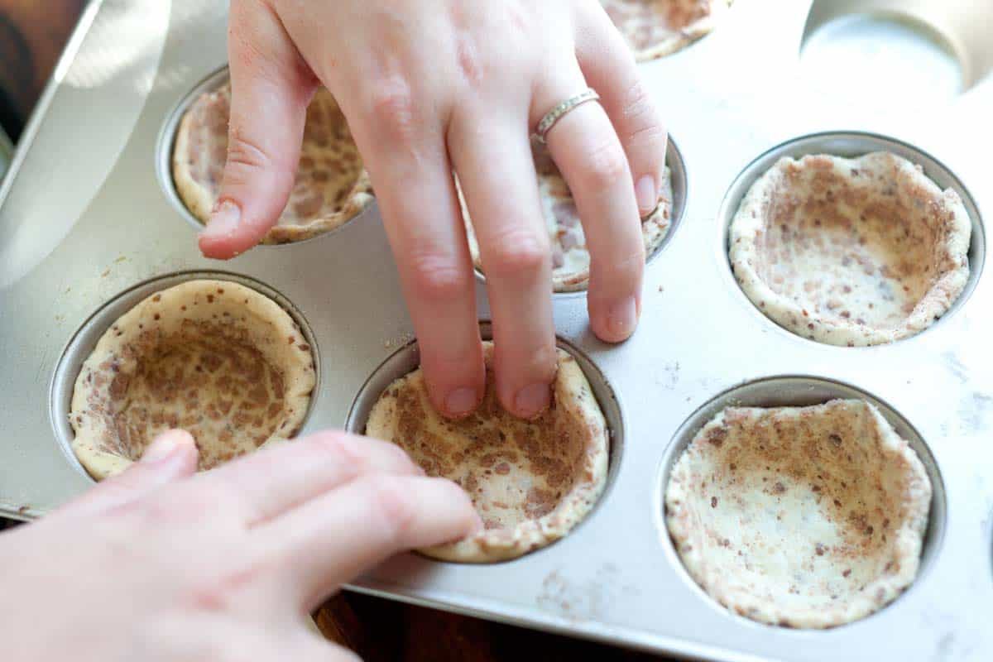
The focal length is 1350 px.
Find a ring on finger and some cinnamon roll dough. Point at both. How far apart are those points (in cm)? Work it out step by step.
Ring on finger: pixel (563, 112), depth ≈ 32.4 cm
Cinnamon roll dough: pixel (193, 377), depth ≈ 38.6 cm
Offset across the image ≈ 12.2 cm
Depth offset = 38.6 − 32.4 = 6.2 cm
Straight-line distance = √(offset across the image² + depth offset²) = √(12.2² + 6.2²) = 13.7 cm
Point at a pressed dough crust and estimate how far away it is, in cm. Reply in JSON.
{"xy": [800, 511], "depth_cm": 34.4}
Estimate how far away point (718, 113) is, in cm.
39.4
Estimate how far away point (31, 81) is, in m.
0.487
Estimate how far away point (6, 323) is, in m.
0.377
